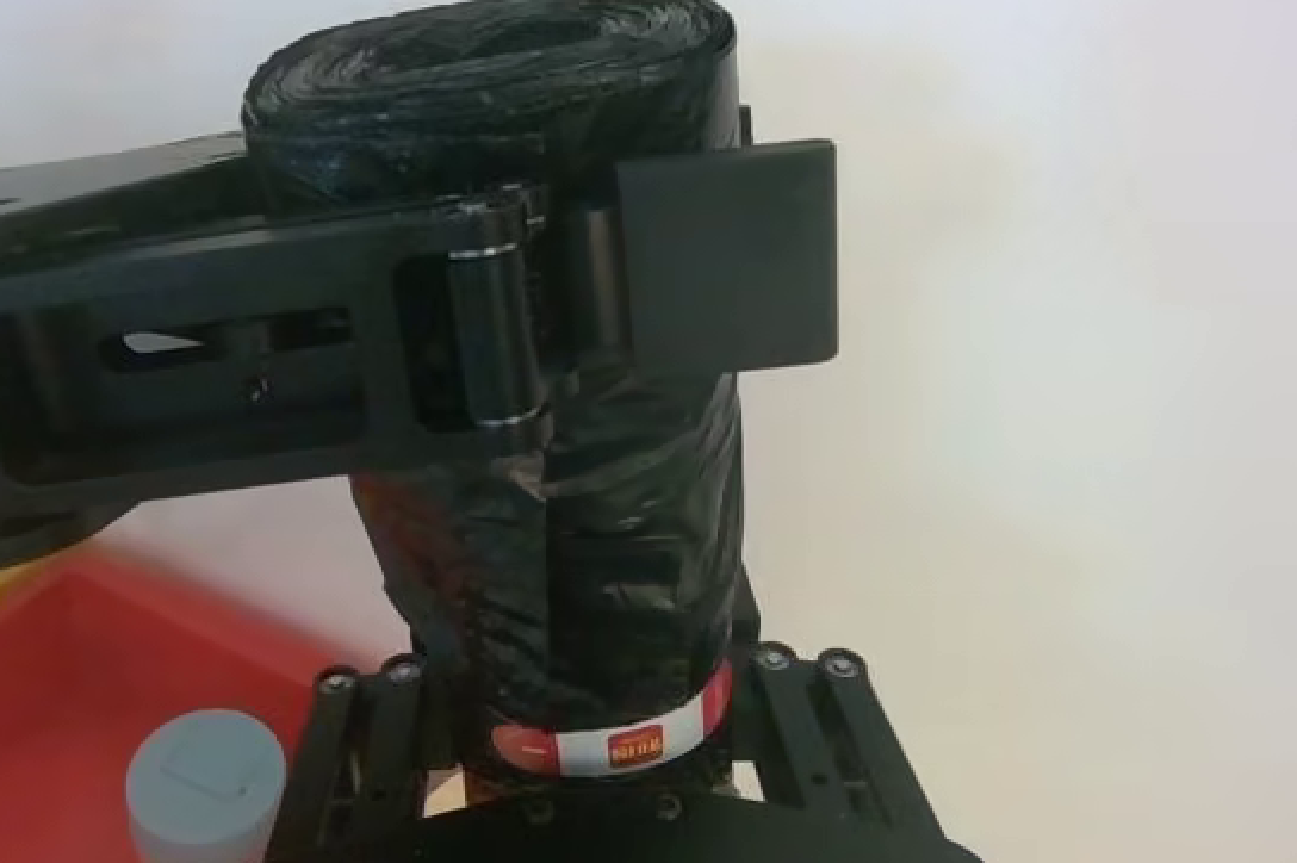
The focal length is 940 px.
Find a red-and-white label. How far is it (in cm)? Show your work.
Position in the image: (602, 744)
Edge pixels: (508, 767), (727, 701)
Apparent size = √((727 - 508)² + (767 - 701)²) = 229 px
True size ≈ 3.4 cm
Distance = focal length · true size / apparent size = 940 · 3.4 / 229 = 14.0 cm
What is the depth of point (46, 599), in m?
0.38
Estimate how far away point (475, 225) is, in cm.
7.9
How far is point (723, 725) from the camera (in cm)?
14.3
